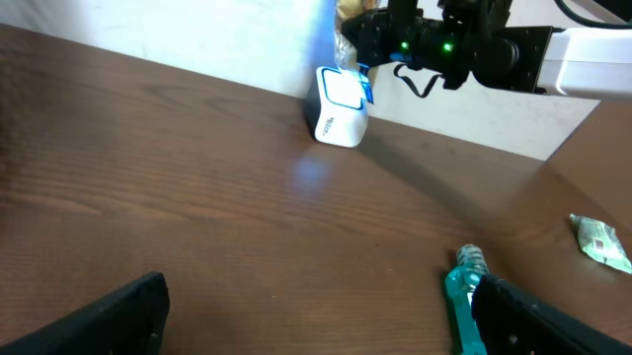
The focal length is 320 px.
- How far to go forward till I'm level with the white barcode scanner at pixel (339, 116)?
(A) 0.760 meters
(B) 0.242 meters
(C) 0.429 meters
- (C) 0.429 meters
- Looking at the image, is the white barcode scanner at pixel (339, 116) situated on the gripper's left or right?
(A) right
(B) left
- (A) right
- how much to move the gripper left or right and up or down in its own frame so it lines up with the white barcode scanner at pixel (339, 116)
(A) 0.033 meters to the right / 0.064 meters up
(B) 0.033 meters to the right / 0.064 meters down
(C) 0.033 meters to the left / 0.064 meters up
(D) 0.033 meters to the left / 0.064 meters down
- (B) 0.033 meters to the right / 0.064 meters down
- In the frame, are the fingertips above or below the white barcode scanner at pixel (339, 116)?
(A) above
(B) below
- (B) below
